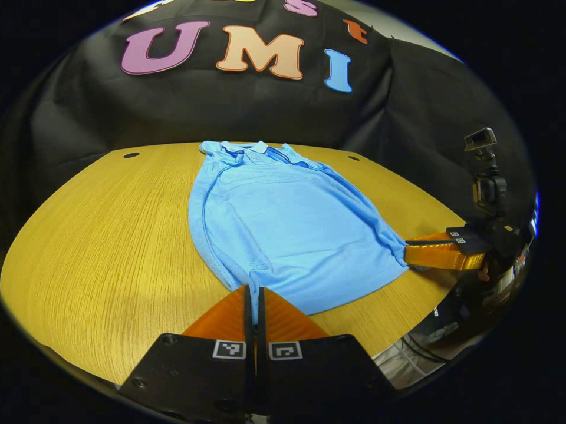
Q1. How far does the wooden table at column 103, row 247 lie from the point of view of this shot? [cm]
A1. Approx. 12.9 centimeters

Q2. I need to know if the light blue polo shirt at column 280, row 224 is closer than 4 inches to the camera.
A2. No

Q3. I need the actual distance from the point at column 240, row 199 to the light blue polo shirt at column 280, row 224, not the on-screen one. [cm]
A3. Approx. 7.5 centimeters

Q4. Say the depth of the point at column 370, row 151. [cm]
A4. Approx. 83.7 centimeters

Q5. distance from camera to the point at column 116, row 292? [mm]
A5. Approx. 97 millimeters

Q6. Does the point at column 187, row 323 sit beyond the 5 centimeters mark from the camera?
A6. Yes

